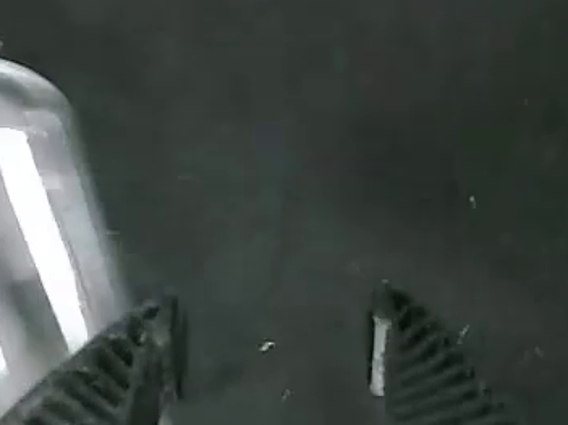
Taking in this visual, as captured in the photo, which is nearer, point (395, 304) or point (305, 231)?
point (395, 304)

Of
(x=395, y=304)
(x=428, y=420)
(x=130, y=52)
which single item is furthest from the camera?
(x=130, y=52)

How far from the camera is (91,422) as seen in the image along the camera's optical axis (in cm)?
9.9

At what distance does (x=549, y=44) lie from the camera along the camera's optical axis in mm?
183

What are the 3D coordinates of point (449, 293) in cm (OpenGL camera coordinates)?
(4.2, -2.1, -19.2)

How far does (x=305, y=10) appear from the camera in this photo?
0.18 metres

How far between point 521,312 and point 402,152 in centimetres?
5.3

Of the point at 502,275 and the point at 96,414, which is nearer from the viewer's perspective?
the point at 96,414

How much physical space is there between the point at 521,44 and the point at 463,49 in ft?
0.05

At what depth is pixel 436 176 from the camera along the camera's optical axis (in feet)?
0.61

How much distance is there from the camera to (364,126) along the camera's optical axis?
7.17 inches

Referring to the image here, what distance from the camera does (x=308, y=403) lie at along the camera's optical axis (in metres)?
0.19

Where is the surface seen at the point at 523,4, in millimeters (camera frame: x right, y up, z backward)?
(57, 50, -181)

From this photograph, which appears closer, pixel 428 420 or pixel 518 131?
pixel 428 420

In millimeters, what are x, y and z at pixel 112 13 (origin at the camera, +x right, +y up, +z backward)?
(-40, 47, -171)

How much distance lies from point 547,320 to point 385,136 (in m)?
0.07

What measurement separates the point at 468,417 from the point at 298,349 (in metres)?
0.09

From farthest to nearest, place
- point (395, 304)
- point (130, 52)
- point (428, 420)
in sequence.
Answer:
point (130, 52), point (395, 304), point (428, 420)

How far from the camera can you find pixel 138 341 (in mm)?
118

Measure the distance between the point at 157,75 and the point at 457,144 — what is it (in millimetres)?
76

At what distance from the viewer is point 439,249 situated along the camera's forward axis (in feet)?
0.62

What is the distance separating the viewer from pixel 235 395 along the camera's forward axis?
0.19 metres

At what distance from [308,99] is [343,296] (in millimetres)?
51
